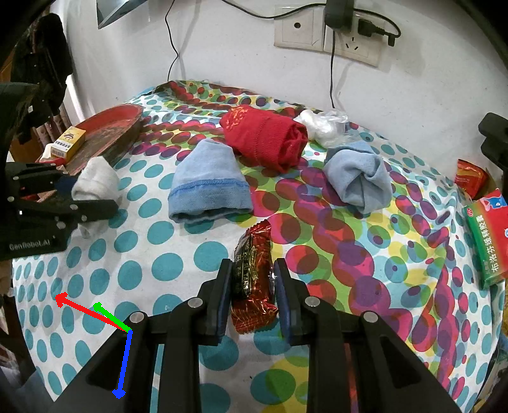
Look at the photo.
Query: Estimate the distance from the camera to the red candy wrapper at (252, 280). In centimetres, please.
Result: About 10.3 centimetres.
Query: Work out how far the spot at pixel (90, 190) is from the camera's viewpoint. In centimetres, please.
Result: About 12.7 centimetres.
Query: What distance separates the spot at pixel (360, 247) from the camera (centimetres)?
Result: About 13.8 centimetres.
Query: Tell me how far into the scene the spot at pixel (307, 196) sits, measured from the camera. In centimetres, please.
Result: About 17.2 centimetres.
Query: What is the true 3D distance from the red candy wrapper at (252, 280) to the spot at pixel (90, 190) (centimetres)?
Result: About 15.6 centimetres.
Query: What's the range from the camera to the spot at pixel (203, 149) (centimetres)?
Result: About 15.3 centimetres.
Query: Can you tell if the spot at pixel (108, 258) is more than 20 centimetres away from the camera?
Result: No.
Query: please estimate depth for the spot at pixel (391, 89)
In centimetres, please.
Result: About 19.0 centimetres.
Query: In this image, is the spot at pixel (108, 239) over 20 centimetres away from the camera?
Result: No.
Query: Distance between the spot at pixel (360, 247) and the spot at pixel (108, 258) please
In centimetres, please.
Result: About 21.0 centimetres.
